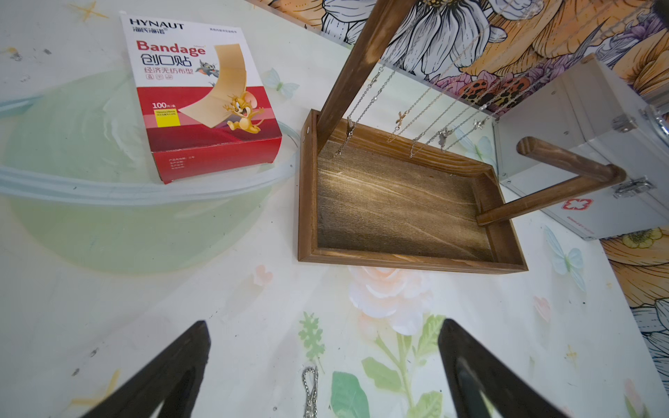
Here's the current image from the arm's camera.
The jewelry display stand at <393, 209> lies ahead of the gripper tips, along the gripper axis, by 199 mm.
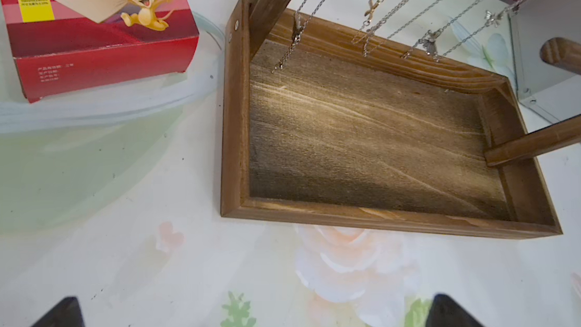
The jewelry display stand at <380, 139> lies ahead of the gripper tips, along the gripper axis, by 209 mm.
